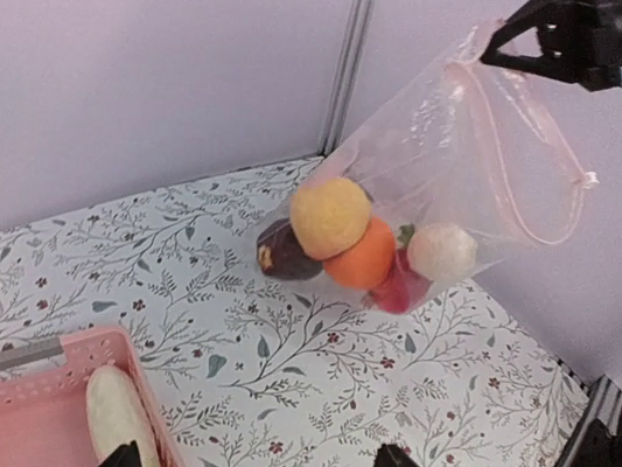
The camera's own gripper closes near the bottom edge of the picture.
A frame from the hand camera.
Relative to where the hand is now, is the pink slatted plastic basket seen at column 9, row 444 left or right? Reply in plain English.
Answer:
Relative to the end effector, the pink slatted plastic basket seen at column 9, row 444 falls on the left.
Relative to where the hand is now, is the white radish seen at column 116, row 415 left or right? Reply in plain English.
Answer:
Relative to the end effector, the white radish seen at column 116, row 415 falls on the left.
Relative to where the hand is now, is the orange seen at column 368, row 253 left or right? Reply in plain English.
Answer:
Relative to the end effector, the orange seen at column 368, row 253 falls on the right.
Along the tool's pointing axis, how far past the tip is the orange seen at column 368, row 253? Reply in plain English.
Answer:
The fingertips would draw level with the orange seen at column 368, row 253 after a forward move of 25.8 centimetres.
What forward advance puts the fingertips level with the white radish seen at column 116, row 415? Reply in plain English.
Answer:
The white radish seen at column 116, row 415 lies ahead of the gripper tips, along the gripper axis, by 16.4 centimetres.
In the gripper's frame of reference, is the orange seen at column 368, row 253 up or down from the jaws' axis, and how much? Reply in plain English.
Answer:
The up/down move of the end effector in its own frame that lines it up with the orange seen at column 368, row 253 is 5.5 centimetres down.
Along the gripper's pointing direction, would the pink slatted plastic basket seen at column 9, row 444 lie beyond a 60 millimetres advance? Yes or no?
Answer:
yes
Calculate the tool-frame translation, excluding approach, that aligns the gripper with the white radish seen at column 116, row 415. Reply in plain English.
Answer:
Aligning the claw with the white radish seen at column 116, row 415 in the end effector's frame takes 12.3 centimetres left and 16.5 centimetres down.
